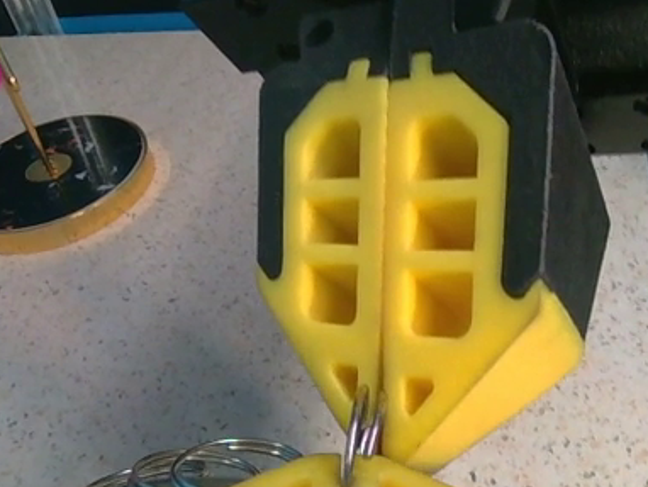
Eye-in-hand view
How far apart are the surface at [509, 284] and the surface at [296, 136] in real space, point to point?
1.7 inches

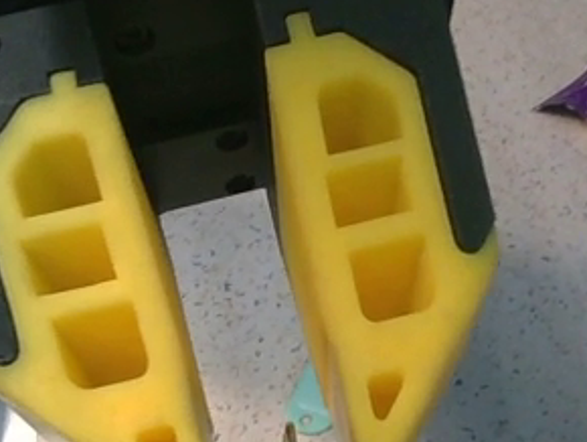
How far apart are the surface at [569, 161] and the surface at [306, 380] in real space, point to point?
8.8 inches

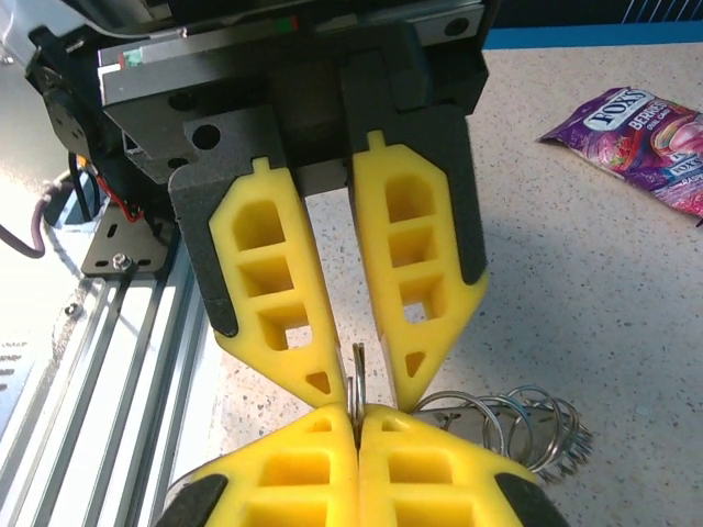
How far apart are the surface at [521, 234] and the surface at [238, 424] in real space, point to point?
10.5 inches

